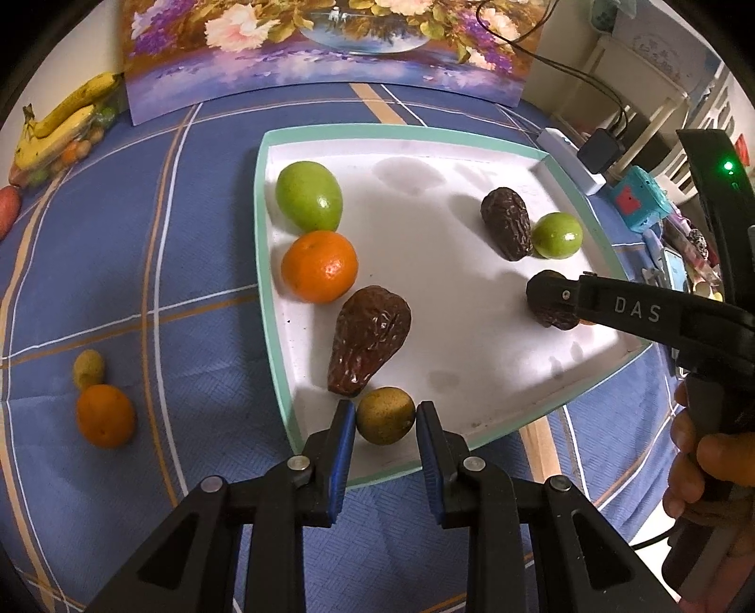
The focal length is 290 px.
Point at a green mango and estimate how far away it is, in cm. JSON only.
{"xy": [309, 194], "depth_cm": 14.5}
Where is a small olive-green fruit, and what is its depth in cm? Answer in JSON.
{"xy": [385, 416], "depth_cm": 11.0}
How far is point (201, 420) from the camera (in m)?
0.124
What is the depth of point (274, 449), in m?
0.128
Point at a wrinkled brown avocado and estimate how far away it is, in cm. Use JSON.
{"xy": [368, 342], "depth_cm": 13.0}
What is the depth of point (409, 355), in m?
0.157
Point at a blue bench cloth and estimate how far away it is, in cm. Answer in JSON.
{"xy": [142, 236], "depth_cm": 14.9}
